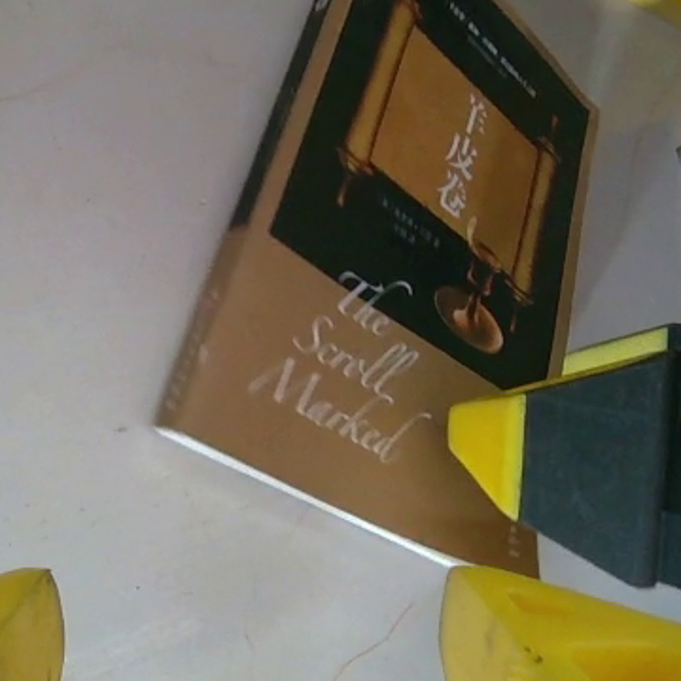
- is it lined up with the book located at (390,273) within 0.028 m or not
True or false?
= False.
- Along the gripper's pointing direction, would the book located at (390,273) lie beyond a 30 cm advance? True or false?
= False.
